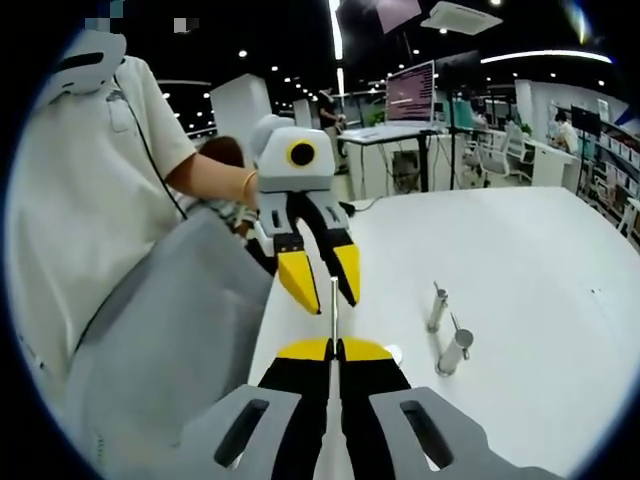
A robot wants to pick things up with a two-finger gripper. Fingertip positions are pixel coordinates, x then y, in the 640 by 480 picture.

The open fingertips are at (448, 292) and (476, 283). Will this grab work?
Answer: No

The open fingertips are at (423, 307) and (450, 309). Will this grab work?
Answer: Yes

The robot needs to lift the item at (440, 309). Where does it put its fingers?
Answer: [[423, 315], [449, 308]]

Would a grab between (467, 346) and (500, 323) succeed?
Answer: No

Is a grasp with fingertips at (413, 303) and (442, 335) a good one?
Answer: No

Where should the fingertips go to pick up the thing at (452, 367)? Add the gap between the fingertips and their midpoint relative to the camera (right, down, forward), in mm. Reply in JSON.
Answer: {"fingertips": [[440, 325], [463, 379]], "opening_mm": 68, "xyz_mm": [117, 103, 161]}

